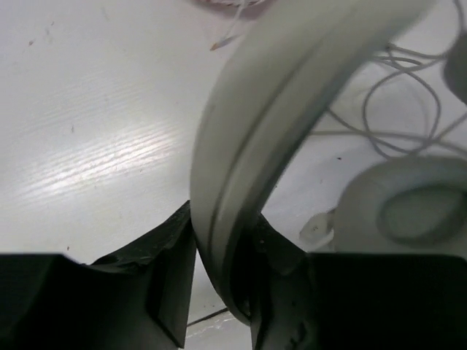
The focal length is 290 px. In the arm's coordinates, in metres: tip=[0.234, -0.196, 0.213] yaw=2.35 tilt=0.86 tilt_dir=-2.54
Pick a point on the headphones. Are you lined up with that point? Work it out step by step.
Headphones: at (244, 168)
Going straight down, the gripper lands at: (221, 209)
Offset right in the picture ≈ -0.002 m
Offset up in the picture ≈ 0.023 m
Picture right, in the arm's axes = (cos(yaw), sin(yaw)) = (cos(2.35), sin(2.35)) = (-0.703, 0.711)
Picture up, in the arm's axes = (-sin(yaw), cos(yaw)) = (-0.711, -0.703)
Move = offset right × picture right + offset up × picture up = -0.002 × (-0.703, 0.711) + 0.023 × (-0.711, -0.703) = (-0.015, -0.018) m
Target = tip + move = (0.234, -0.196) + (-0.015, -0.018) = (0.219, -0.214) m
Distance to move = √((-0.015)² + (-0.018)²) = 0.023 m
Lined up (within 0.02 m)? 0.023 ≥ 0.02, so no
